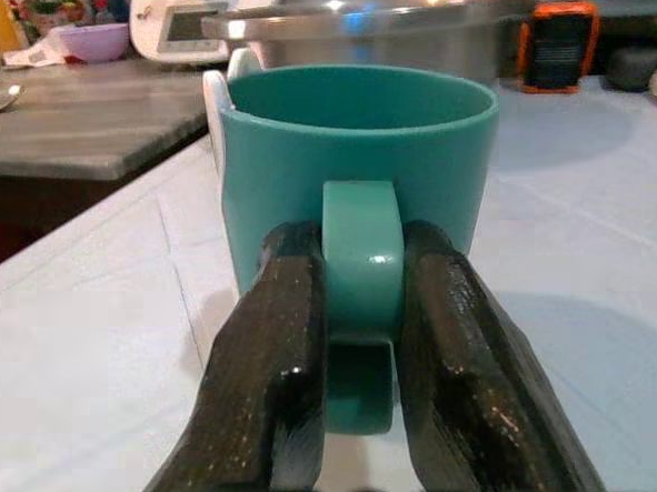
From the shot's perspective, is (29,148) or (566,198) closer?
(566,198)

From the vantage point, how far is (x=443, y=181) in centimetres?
10.1

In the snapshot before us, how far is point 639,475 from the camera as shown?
12.9cm

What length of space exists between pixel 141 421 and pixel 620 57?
547 mm

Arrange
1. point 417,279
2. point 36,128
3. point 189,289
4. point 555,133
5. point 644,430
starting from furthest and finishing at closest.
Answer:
point 36,128
point 555,133
point 189,289
point 644,430
point 417,279

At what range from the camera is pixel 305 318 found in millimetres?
64

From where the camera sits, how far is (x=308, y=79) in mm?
164

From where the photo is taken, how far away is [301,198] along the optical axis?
0.10m

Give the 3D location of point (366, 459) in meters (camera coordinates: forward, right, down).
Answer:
(0.131, 0.011, 0.061)

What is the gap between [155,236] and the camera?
10.56 inches

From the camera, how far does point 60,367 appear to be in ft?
0.58

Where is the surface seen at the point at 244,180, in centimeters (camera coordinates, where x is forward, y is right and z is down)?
(10.7, -2.0, -1.6)

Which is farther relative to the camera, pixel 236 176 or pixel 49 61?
pixel 49 61

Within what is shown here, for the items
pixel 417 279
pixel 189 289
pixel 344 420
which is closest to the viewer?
pixel 417 279

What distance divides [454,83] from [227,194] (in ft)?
0.27

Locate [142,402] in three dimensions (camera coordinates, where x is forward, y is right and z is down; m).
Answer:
(0.161, -0.066, 0.056)

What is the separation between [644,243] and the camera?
0.23 metres

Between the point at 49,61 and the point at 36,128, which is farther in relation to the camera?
the point at 49,61

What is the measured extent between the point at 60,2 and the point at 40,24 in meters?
0.07

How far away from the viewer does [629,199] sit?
0.878 feet

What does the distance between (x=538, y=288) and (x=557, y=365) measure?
4.7cm

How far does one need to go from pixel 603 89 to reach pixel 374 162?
500 millimetres

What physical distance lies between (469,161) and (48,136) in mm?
503
